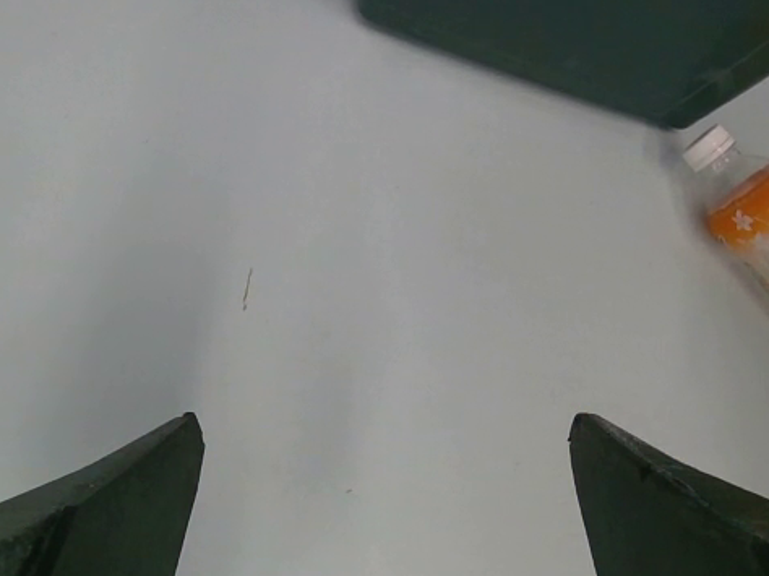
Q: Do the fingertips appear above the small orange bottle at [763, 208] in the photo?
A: No.
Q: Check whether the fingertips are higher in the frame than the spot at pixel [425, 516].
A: Yes.
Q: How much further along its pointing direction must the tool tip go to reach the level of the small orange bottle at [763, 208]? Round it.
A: Close to 25 centimeters.
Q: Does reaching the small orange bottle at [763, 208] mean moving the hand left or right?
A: Right for the small orange bottle at [763, 208].
